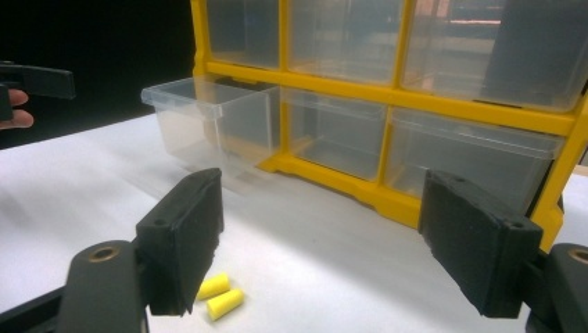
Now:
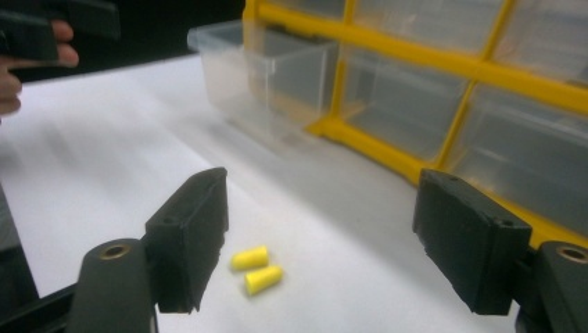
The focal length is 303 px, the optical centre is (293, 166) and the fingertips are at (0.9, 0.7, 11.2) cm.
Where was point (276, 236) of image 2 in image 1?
[236, 264]
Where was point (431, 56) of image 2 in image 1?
[355, 89]
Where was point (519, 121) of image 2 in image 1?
[432, 134]
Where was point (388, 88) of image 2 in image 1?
[330, 122]
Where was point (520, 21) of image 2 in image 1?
[419, 57]
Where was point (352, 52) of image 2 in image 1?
[291, 93]
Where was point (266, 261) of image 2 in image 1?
[228, 287]
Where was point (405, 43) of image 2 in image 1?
[333, 82]
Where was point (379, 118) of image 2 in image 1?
[324, 149]
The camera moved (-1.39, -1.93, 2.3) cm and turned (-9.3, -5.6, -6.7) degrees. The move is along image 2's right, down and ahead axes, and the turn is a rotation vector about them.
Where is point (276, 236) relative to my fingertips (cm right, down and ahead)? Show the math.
In image 1: (236, 264)
Lens distortion: small
With the camera's turn undone = (236, 264) rotated by (9.3, 5.6, 6.7) degrees = (260, 206)
Disparity in y = 206 - 236 = -30 px
Pixels from centre = 206 - 166 = 40 px
Depth = (focal length * move down - pixels from centre * move ahead) / disparity = (303 * (-1.93) - 40 * 2.3) / (-30) = (-584.79 - 92) / (-30) = -676.79 / (-30) = 22.6 cm
Right of the camera = (x - centre x) * depth / focal length = (276 - 293) * 22.6 / 303 = -1.3 cm
Down from the camera = (y - centre y) * depth / focal length = (236 - 166) * 22.6 / 303 = 5.2 cm
From the fingertips = (right, down, depth) - fingertips = (-1.3, 5.2, 22.6) - (0.9, 0.7, 11.2) = (-2.2, 4.5, 11.4) cm
Between the fingers? no
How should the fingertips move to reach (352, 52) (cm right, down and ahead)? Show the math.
In image 1: (291, 93)
Lens distortion: small
With the camera's turn undone = (291, 93) rotated by (9.3, 5.6, 6.7) degrees = (333, 40)
Disparity in x = 333 - 352 = -19 px
Pixels from centre = 333 - 293 = 40 px
Depth = (focal length * move right - pixels from centre * move ahead) / disparity = (303 * (-1.39) - 40 * 2.3) / (-19) = (-421.17 - 92) / (-19) = -513.17 / (-19) = 27.0 cm
Right of the camera = (x - centre x) * depth / focal length = (352 - 293) * 27.0 / 303 = 5.3 cm
Down from the camera = (y - centre y) * depth / focal length = (52 - 166) * 27.0 / 303 = -10.2 cm
From the fingertips = (right, down, depth) - fingertips = (5.3, -10.2, 27.0) - (0.9, 0.7, 11.2) = (4.4, -10.9, 15.8) cm
Between the fingers? no
